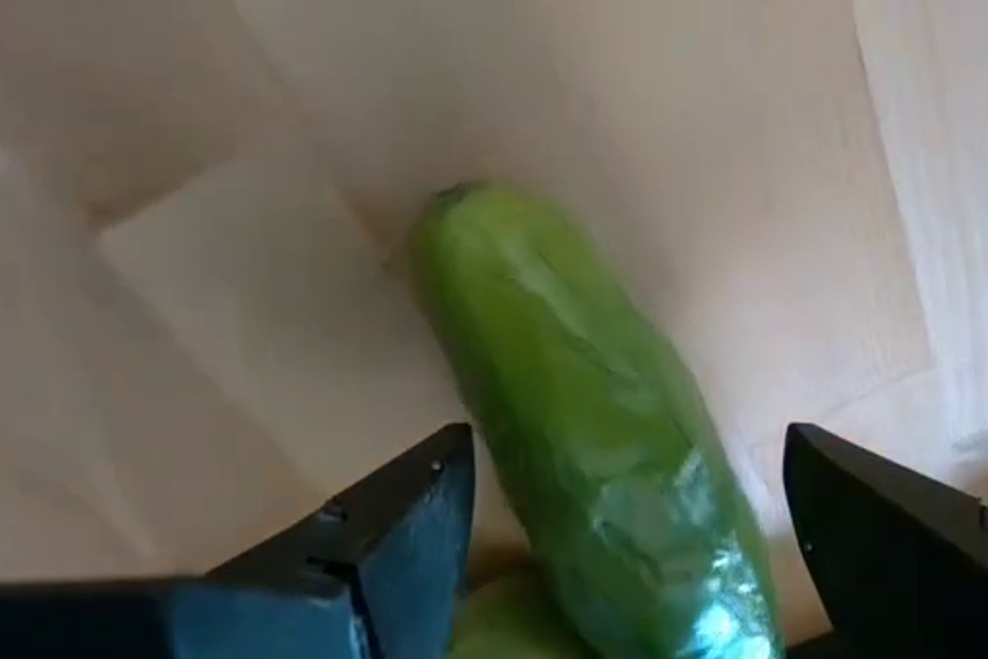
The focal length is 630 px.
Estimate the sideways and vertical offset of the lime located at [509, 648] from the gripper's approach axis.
25 mm left and 54 mm down
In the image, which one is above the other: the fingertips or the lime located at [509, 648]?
the fingertips
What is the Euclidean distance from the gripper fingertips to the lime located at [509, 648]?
roughly 60 mm
